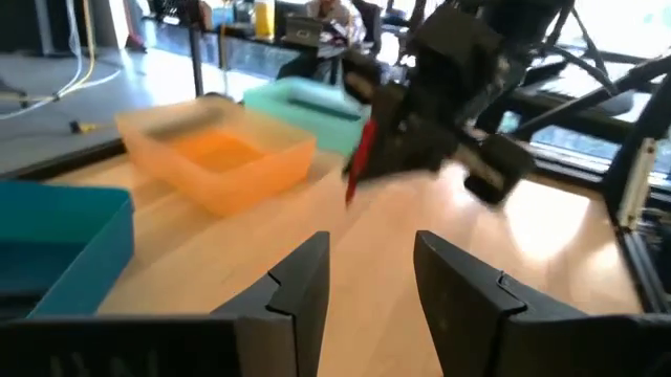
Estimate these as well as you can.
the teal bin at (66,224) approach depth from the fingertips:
0.220 m
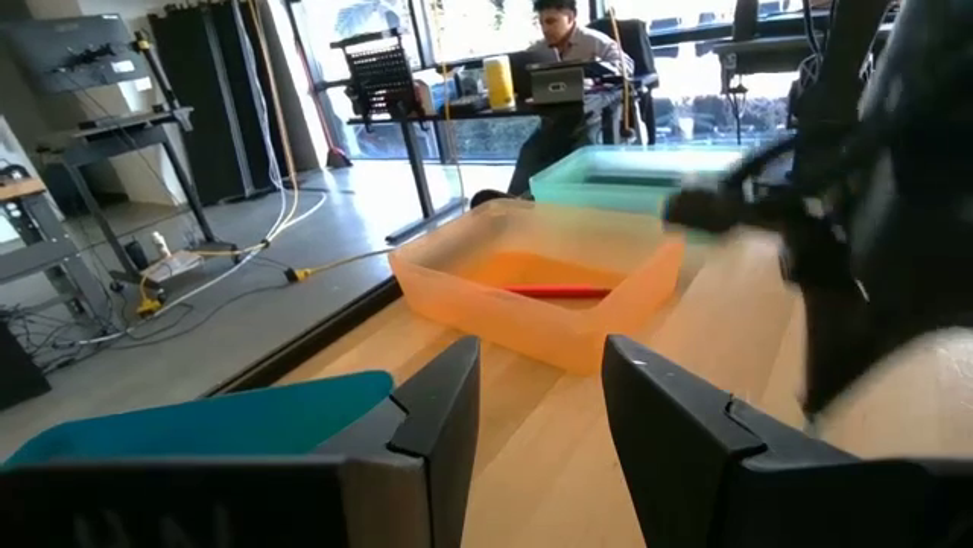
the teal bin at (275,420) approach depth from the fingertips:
0.217 m
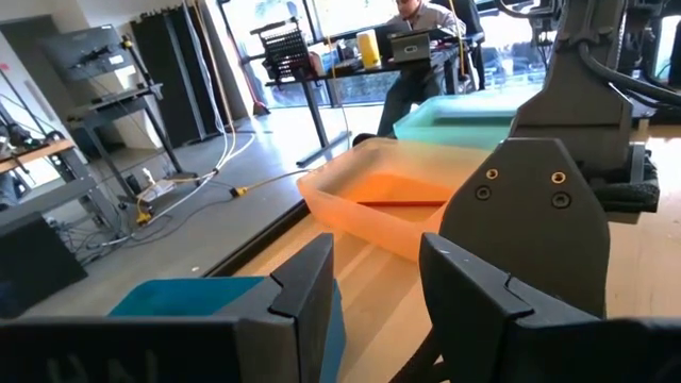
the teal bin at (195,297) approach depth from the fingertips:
0.233 m
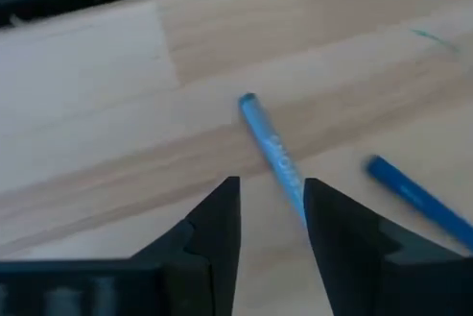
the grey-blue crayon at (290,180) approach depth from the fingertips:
0.015 m
